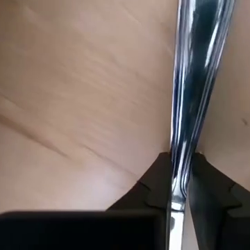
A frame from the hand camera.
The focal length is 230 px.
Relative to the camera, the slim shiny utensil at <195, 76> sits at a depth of 9 cm.
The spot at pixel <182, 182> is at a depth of 10 cm.
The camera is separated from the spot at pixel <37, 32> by 10 cm.
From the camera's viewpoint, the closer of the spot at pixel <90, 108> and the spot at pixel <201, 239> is the spot at pixel <201, 239>.
